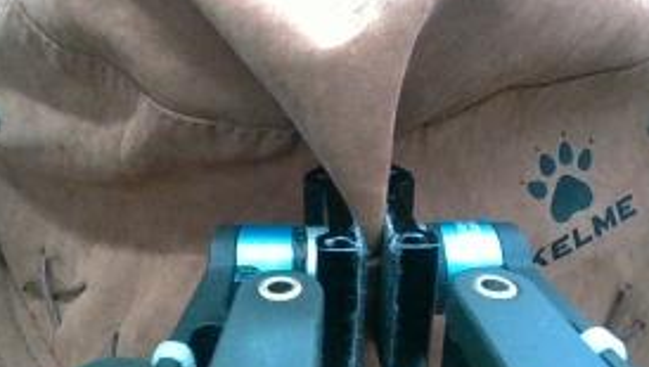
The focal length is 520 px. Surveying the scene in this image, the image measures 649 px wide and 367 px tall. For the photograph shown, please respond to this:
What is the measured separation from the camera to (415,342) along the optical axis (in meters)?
0.088

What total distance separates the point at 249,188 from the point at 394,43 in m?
0.056

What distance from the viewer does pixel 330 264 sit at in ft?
0.273

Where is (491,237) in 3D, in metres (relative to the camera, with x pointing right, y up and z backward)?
(0.028, -0.009, -0.087)

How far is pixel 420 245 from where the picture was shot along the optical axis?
0.083m

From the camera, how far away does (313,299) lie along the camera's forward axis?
0.070 metres

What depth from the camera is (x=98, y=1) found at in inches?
4.17

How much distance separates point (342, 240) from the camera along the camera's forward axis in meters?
0.087

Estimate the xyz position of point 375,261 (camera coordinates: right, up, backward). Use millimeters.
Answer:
(9, -14, -93)

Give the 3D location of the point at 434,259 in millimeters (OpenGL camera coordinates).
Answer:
(17, -12, -83)

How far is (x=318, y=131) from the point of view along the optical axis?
3.51 inches

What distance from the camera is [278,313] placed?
6.7 centimetres

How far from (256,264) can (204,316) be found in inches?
0.54

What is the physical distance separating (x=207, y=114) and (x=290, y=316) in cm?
6.0

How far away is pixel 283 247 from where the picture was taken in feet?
0.279
